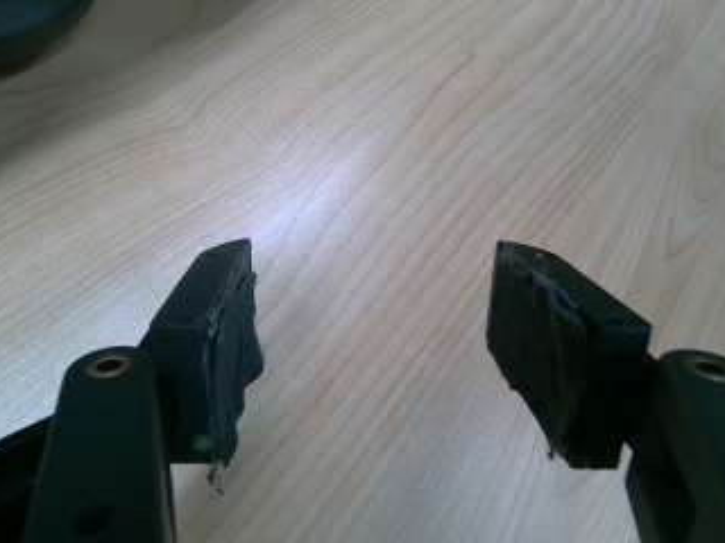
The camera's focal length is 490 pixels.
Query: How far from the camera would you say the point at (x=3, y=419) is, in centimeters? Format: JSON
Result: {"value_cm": 11.8}
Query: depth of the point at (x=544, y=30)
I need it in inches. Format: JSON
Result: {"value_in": 10.7}
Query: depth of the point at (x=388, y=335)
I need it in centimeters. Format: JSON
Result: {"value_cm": 16.5}
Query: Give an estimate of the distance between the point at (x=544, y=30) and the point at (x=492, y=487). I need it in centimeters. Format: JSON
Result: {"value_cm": 23.7}
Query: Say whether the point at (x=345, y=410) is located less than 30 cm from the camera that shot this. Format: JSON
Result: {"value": true}
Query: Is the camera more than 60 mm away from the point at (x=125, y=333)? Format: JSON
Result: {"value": true}
